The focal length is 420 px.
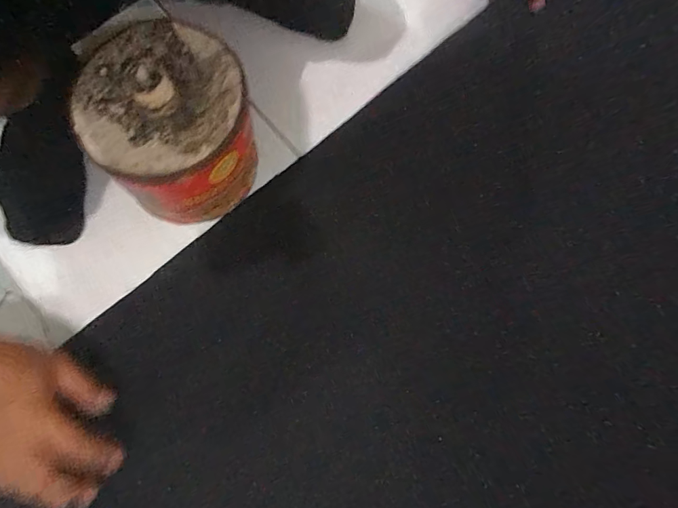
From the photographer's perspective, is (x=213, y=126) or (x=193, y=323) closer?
(x=213, y=126)

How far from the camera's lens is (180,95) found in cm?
32.6

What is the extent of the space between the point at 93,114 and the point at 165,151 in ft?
0.228

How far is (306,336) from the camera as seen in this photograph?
0.515 metres

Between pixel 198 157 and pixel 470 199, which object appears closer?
pixel 198 157

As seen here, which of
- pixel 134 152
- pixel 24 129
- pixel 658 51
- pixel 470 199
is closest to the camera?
pixel 134 152

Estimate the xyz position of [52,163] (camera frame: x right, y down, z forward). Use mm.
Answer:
(-325, -103, 437)

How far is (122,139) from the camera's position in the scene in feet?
1.052

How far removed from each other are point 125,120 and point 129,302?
209 mm

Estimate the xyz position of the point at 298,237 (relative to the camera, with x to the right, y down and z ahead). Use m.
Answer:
(-0.053, -0.022, 0.534)

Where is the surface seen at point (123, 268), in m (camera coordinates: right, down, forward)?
(-0.240, 0.016, 0.444)

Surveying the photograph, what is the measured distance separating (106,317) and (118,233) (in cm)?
9.2

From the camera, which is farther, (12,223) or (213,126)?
(12,223)

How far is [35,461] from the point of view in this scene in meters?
0.320

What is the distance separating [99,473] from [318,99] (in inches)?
17.61

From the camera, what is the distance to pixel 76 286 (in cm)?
43.5

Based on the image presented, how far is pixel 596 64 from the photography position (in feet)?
3.176

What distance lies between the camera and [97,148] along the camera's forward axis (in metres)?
0.319

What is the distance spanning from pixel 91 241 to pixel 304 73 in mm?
324

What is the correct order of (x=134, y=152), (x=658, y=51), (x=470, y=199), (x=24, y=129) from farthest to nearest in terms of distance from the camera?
1. (x=658, y=51)
2. (x=470, y=199)
3. (x=24, y=129)
4. (x=134, y=152)

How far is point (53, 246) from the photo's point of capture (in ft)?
1.435

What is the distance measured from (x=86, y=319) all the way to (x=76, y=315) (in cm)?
1.2

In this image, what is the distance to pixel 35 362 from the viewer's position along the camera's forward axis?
339 millimetres
